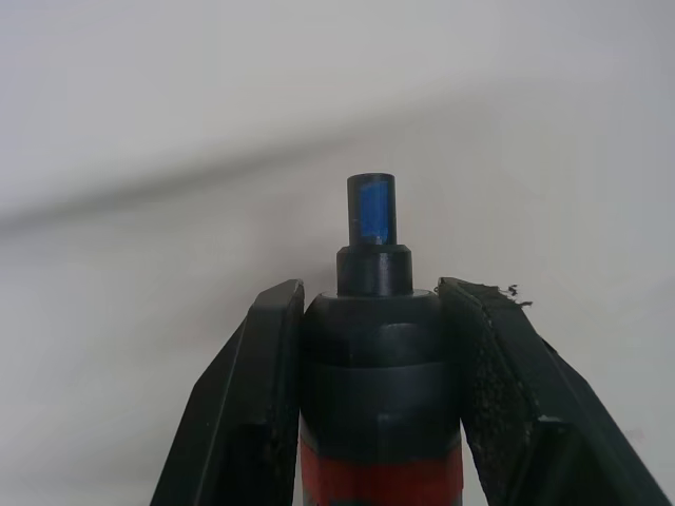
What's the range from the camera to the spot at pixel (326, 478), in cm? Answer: 8.0
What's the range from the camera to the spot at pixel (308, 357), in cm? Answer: 8.2
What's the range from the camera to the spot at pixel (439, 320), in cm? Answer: 8.3
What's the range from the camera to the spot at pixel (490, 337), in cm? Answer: 7.0
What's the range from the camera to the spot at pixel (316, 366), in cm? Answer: 8.1
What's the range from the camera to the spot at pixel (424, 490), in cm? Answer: 7.6
